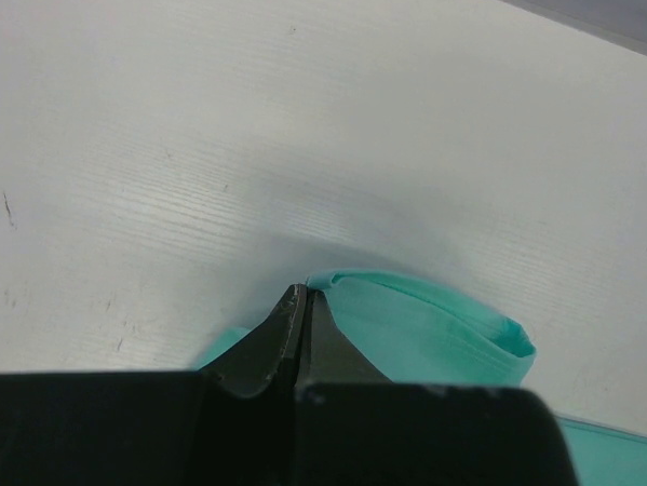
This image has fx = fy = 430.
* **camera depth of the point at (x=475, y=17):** 24 cm.
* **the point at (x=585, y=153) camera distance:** 26 cm.
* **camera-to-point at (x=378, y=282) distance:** 24 cm.
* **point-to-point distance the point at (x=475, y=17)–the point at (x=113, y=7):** 20 cm.
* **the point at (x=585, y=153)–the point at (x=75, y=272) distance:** 30 cm.
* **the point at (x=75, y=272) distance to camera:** 23 cm.
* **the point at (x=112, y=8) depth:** 22 cm.
